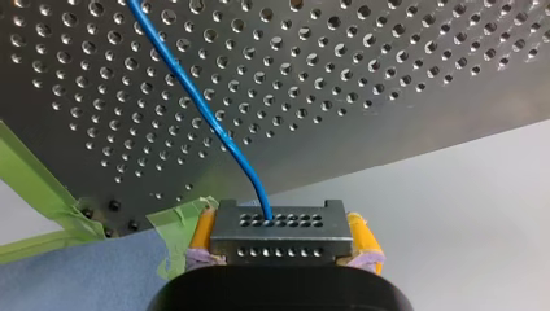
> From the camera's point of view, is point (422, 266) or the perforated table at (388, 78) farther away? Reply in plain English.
Point (422, 266) is further away.
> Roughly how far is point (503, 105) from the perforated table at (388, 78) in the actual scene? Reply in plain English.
Straight line: 100 mm.
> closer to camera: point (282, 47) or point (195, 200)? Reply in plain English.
Point (282, 47) is in front.
